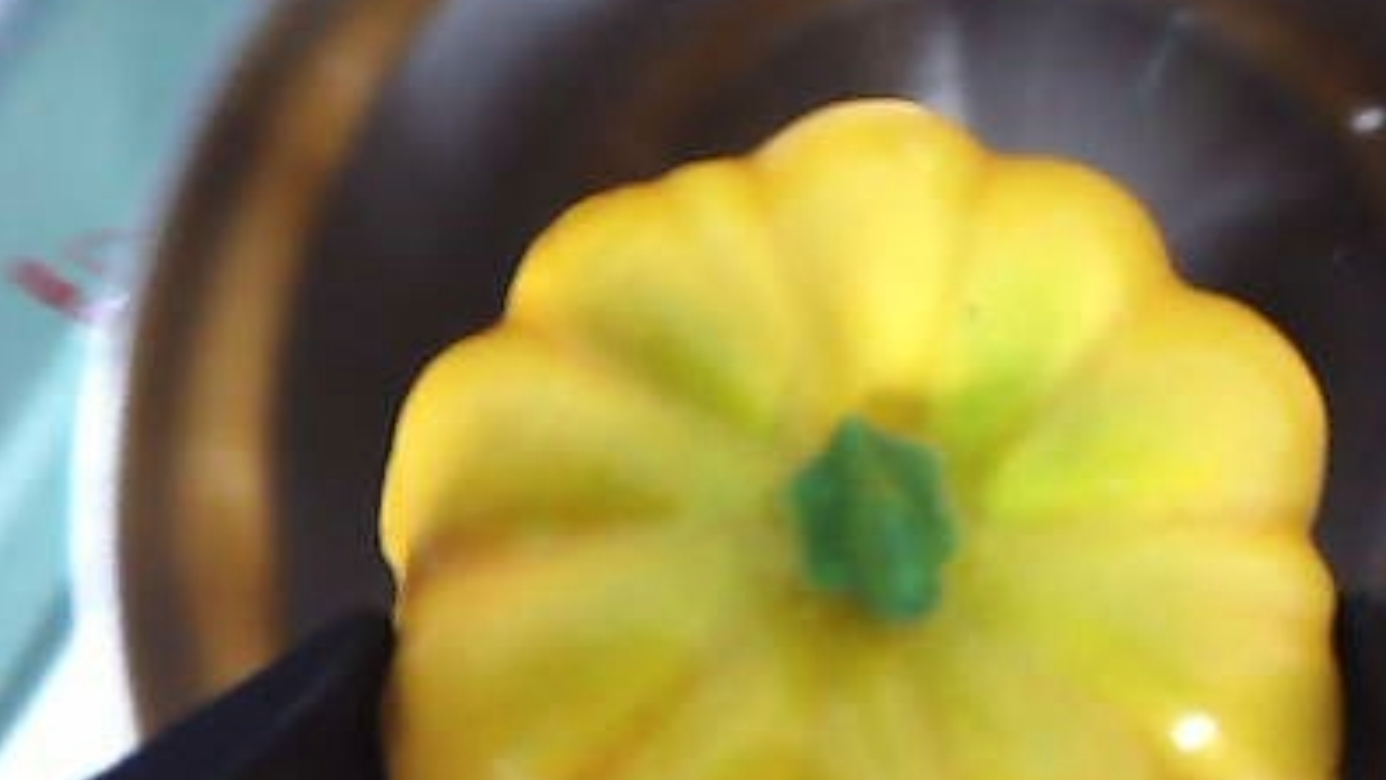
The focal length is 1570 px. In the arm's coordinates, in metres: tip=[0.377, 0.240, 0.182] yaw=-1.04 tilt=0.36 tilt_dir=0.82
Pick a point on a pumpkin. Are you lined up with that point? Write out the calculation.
Pumpkin: at (866, 617)
Spot straight below the gripper: (870, 657)
Offset right in the picture ≈ 0.001 m
Offset up in the picture ≈ 0.008 m
Picture right, in the arm's axes = (cos(yaw), sin(yaw)) = (cos(-1.04), sin(-1.04)) = (0.506, -0.862)
Picture up, in the arm's axes = (-sin(yaw), cos(yaw)) = (0.862, 0.506)
Move = offset right × picture right + offset up × picture up = 0.001 × (0.506, -0.862) + 0.008 × (0.862, 0.506) = (0.007, 0.003) m
New position = tip + move = (0.377, 0.240) + (0.007, 0.003) = (0.384, 0.243) m
Length of the move = √(0.007² + 0.003²) = 0.008 m
Lined up (within 0.02 m)? 0.008 < 0.02, so yes
